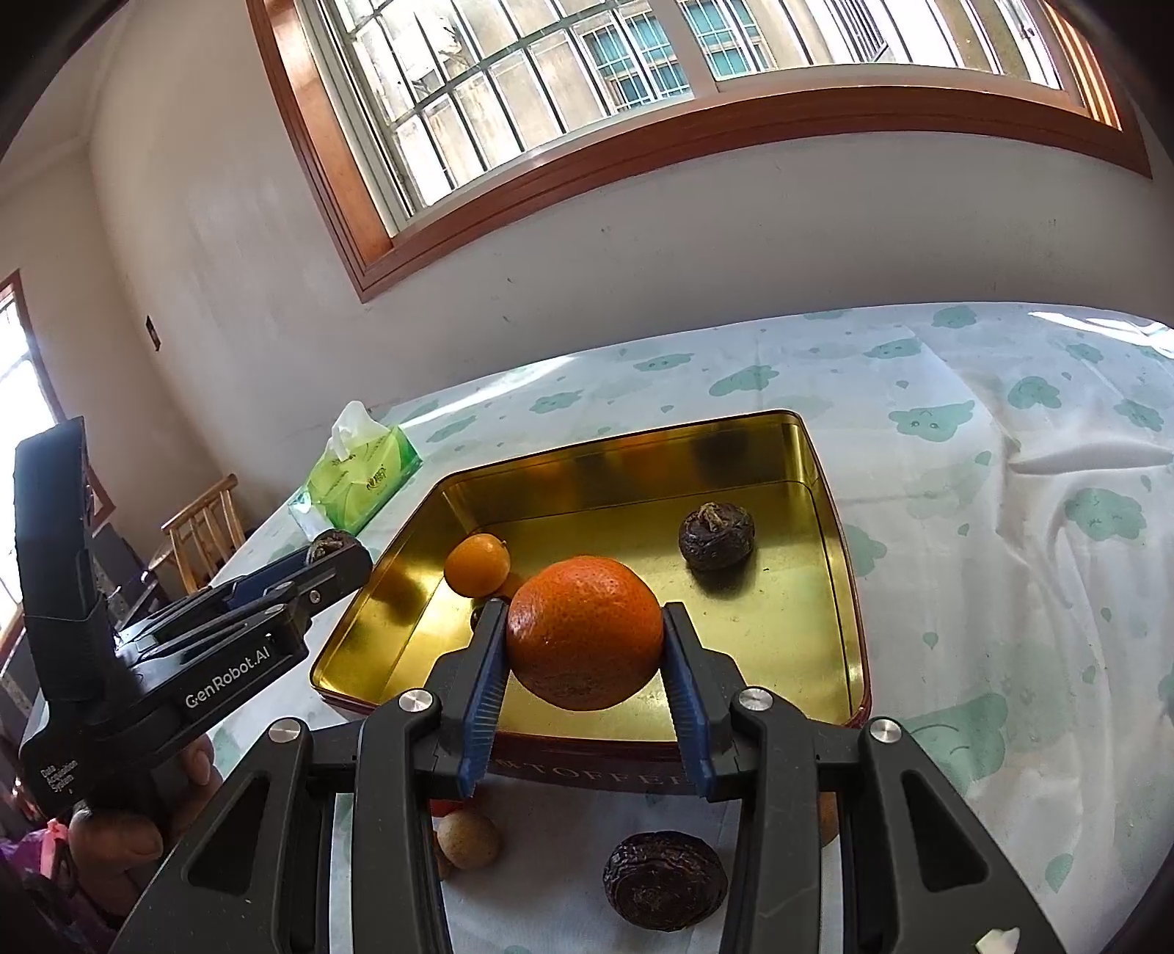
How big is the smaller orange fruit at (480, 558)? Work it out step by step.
True size ≈ 3.9 cm
Edges: (463, 596), (492, 535)
Apparent size = √((492 − 463)² + (596 − 535)²) = 68 px
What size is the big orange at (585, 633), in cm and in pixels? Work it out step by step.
True size ≈ 3.7 cm
Edges: (507, 633), (663, 633)
Apparent size = 663 − 507 = 156 px
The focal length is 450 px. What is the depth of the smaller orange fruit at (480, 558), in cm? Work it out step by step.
Depth = focal length × true size ÷ apparent size = 450 × 3.9 ÷ 68 = 25.8 cm
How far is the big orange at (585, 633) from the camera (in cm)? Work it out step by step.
Depth = focal length × true size ÷ apparent size = 450 × 3.7 ÷ 156 = 10.7 cm
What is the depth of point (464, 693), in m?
0.080
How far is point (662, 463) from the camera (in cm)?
25.8
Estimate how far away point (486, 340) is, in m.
0.780
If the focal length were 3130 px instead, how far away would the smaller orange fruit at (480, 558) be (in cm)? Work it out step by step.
Depth = focal length × true size ÷ apparent size = 3130 × 3.9 ÷ 68 = 179.5 cm
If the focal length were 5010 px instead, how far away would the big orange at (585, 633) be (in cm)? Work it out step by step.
Depth = focal length × true size ÷ apparent size = 5010 × 3.7 ÷ 156 = 118.8 cm
